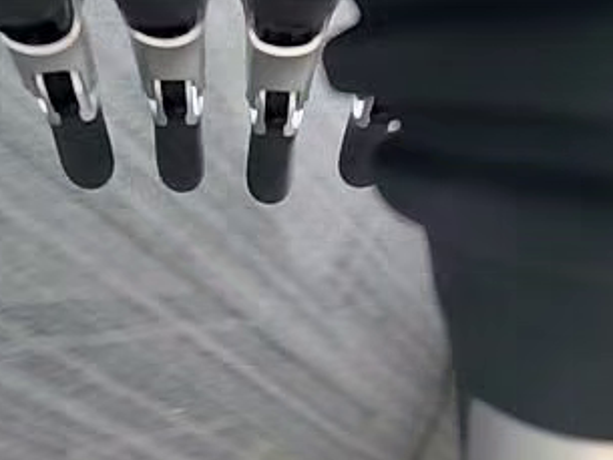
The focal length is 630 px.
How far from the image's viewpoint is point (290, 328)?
91.1cm

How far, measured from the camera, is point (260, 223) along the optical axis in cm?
86.8

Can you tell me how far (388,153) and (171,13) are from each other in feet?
0.28

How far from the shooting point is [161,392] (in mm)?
769

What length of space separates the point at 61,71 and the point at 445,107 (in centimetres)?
11.2

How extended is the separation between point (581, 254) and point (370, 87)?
2.8cm

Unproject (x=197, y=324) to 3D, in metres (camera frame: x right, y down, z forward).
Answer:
(-0.145, 0.125, 0.804)

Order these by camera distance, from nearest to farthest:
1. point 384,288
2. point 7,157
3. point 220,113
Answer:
point 7,157 < point 220,113 < point 384,288

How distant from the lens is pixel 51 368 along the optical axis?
0.68m

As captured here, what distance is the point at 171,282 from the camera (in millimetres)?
776

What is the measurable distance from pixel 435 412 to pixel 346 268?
38.3cm

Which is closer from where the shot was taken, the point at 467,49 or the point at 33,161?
the point at 467,49

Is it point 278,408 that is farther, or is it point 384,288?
point 384,288

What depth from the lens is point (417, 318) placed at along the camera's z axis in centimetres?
111.6

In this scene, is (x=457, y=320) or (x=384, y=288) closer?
(x=457, y=320)

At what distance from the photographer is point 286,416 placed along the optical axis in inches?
35.92

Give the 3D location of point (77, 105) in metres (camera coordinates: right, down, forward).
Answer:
(-0.057, -0.030, 0.156)

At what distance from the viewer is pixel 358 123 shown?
0.11m

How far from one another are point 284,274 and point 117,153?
29.8cm

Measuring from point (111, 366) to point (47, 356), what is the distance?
0.08 m

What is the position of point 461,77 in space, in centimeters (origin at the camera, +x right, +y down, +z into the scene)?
(1.2, -1.2, 5.2)

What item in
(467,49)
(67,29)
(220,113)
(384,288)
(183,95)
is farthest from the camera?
(384,288)

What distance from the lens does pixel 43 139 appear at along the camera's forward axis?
2.205ft
